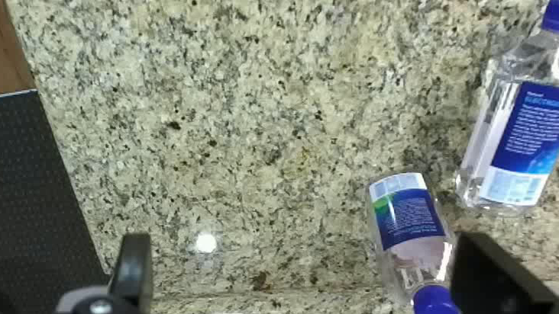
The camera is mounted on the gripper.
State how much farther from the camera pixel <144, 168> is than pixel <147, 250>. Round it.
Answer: approximately 17 inches
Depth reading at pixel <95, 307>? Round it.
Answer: approximately 4 inches
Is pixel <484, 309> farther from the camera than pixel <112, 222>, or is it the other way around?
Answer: pixel <112, 222>
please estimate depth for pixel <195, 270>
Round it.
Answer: approximately 25 inches
